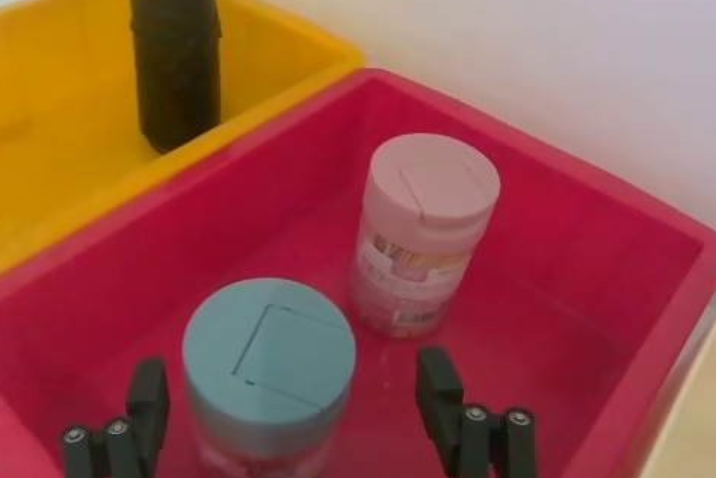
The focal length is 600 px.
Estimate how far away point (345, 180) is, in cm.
32.0
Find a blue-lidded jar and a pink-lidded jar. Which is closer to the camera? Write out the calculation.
Blue-lidded jar: at (269, 375), depth ≈ 16.0 cm
Pink-lidded jar: at (422, 232), depth ≈ 21.3 cm
Depths: 16.0 < 21.3
Closer: blue-lidded jar
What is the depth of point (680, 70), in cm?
25.8
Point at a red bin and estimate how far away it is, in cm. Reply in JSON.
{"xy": [556, 319], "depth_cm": 27.2}
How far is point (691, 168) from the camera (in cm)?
27.3
